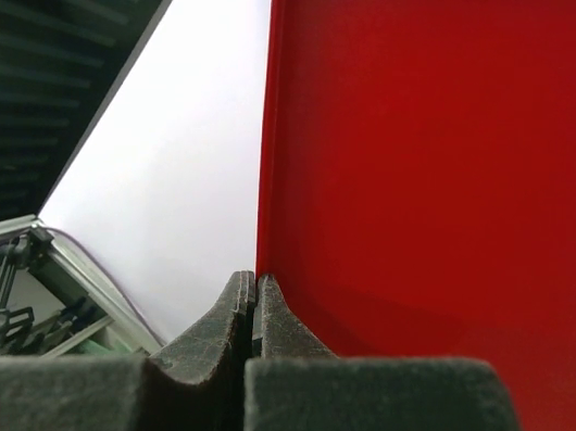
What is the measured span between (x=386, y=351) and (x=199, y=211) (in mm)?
826

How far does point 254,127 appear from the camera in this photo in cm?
83.8

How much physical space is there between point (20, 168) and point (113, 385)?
15.676ft

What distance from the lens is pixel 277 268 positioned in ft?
0.496

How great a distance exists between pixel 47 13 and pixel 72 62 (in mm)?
490

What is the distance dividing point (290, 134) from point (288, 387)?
11.9cm

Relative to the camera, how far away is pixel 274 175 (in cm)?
14.6

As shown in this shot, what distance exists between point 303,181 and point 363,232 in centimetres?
2.7

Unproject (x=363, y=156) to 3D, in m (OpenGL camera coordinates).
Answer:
(0.025, 0.020, -0.145)

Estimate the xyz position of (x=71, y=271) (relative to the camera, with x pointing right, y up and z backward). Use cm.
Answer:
(-58.4, -15.2, -112.0)

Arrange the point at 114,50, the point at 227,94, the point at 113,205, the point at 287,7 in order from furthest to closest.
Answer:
1. the point at 114,50
2. the point at 113,205
3. the point at 227,94
4. the point at 287,7

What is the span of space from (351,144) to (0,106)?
13.752 ft

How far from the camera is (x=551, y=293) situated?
0.152 metres

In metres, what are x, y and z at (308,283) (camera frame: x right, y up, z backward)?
(0.007, -0.025, -0.152)

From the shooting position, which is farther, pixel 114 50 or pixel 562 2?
pixel 114 50

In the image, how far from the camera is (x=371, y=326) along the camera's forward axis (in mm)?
155

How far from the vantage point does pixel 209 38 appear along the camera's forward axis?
84.7cm

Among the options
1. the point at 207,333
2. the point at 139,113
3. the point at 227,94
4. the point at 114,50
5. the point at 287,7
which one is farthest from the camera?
the point at 114,50

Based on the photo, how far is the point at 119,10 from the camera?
12.446 ft

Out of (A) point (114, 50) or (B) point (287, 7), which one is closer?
(B) point (287, 7)

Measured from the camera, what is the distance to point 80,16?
3556mm

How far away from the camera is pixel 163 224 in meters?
1.004
